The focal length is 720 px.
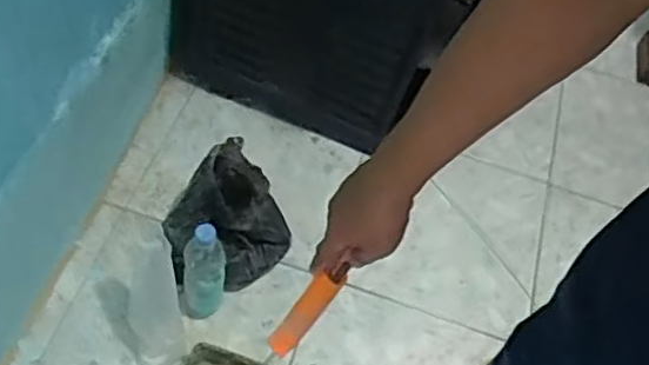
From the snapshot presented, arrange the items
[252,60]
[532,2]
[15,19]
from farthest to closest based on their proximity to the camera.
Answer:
[252,60]
[15,19]
[532,2]

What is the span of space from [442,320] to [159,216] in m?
0.56

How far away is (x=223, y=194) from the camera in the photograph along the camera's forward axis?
127.5 cm

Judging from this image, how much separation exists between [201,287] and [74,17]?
484 millimetres

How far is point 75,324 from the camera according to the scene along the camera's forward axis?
123.2 cm

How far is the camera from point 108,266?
4.231ft

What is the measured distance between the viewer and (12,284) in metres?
1.21

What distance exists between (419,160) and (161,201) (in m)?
0.93

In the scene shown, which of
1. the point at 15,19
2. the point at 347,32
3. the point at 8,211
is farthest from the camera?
the point at 347,32

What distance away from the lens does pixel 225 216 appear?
1.27 meters

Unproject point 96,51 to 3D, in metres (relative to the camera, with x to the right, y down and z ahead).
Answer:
(-0.380, -0.219, 1.175)

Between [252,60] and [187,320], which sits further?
[252,60]

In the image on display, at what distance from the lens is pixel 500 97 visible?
49.9cm

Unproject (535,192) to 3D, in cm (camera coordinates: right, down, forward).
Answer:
(44.2, 2.0, 153.2)

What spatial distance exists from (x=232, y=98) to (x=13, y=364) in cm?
66.3

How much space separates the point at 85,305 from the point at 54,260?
0.323 feet

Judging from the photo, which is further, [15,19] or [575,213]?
[575,213]

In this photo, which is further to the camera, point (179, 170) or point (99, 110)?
point (179, 170)

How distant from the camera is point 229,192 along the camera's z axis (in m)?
1.28

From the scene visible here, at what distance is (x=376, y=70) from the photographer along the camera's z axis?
129.4cm

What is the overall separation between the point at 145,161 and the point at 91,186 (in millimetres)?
119

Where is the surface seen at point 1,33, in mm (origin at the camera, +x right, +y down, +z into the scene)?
(-432, -199, 936)

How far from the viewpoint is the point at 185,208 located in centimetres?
126.3
